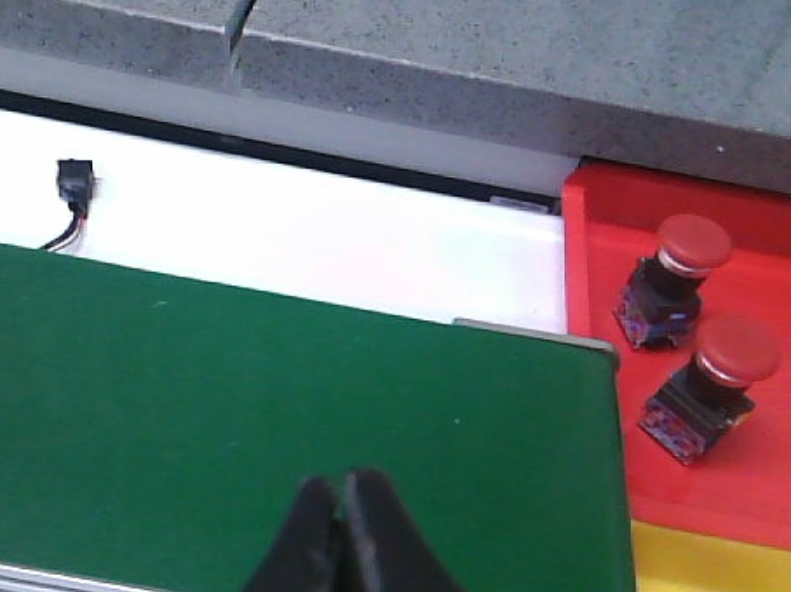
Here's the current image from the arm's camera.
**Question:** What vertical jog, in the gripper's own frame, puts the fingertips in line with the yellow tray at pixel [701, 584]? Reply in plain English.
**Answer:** It's 18.7 cm down.

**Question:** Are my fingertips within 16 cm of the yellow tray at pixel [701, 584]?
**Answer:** No

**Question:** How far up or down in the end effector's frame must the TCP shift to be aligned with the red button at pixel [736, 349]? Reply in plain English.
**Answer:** It's 8.7 cm down in the gripper's frame.

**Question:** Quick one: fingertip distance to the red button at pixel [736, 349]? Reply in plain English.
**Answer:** Roughly 33.6 cm.

